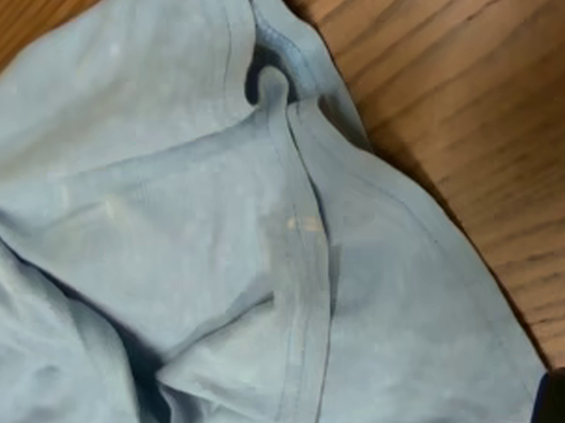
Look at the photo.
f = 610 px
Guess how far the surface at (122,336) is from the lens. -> 27.0 centimeters
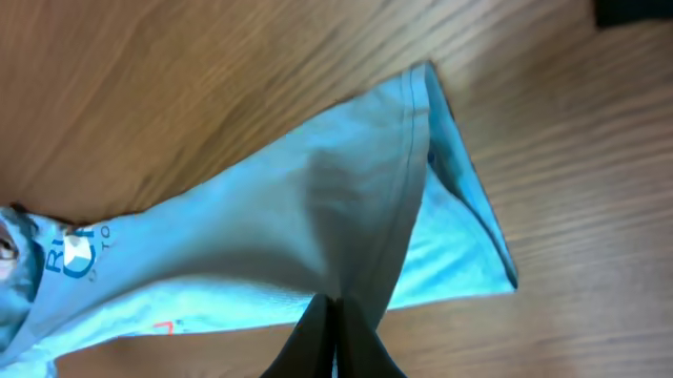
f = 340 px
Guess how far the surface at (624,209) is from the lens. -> 20.7 centimeters
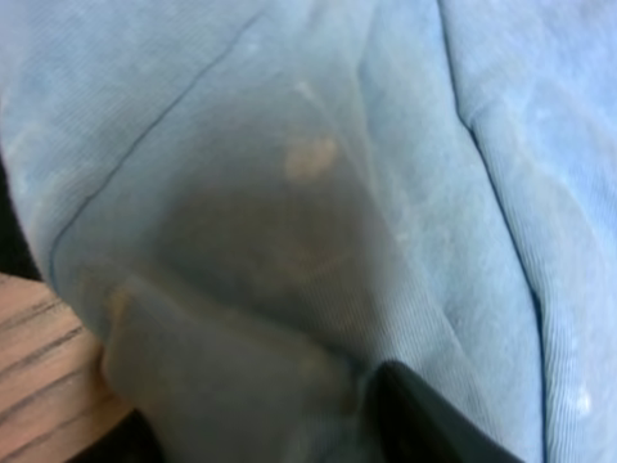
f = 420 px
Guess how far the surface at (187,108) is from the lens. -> 8.3 centimeters
